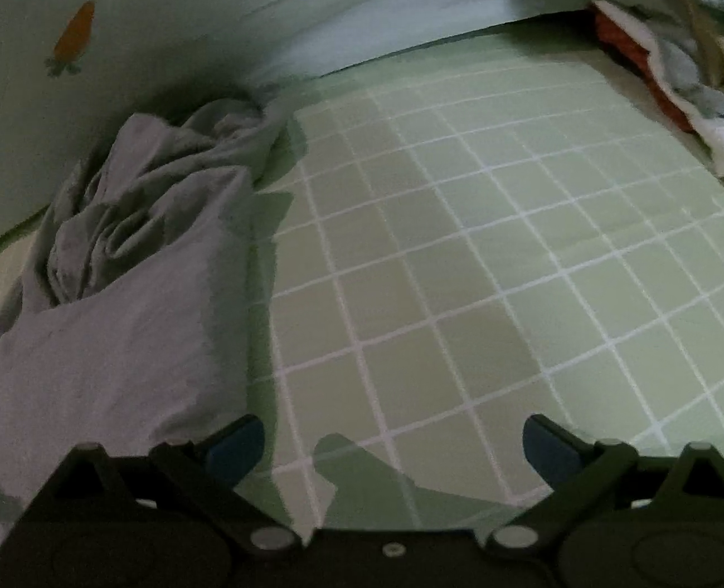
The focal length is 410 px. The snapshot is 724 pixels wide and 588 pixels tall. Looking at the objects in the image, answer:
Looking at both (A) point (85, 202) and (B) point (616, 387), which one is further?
(A) point (85, 202)

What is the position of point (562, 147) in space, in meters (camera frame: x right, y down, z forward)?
(0.141, -0.107, 0.259)

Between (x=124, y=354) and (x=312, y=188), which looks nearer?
(x=124, y=354)

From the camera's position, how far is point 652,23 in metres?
0.24

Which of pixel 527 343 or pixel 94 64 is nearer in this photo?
pixel 527 343

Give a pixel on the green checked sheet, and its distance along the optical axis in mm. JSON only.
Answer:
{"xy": [472, 292], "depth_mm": 203}

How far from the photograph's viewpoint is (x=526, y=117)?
28.6 centimetres

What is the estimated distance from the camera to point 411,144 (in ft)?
0.93

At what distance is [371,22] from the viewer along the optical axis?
33.1 cm

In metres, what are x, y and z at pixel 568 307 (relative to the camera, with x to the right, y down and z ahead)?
(0.102, 0.006, 0.188)

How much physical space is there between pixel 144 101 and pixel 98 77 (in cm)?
5.2

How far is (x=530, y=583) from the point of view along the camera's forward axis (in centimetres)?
4.1

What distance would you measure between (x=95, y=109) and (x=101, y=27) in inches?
3.12

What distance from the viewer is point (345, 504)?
15.6 centimetres

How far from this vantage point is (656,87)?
0.27 meters

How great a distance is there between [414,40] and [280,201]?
0.24 metres

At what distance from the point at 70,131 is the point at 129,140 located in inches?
3.01

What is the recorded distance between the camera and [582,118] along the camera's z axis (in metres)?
0.28
